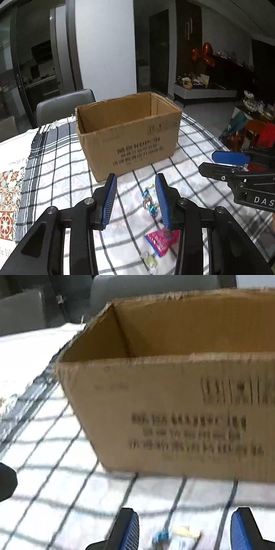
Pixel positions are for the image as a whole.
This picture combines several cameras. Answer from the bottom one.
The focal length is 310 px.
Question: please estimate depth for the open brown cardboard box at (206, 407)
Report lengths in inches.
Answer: 9.7 in

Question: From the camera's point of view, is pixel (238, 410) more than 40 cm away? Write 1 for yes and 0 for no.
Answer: 0

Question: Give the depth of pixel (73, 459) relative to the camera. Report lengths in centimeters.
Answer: 40.6 cm

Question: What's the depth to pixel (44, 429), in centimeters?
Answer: 47.7 cm

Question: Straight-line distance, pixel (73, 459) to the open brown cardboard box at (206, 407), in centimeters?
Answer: 22.2 cm

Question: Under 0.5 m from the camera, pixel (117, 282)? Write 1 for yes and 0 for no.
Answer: 0

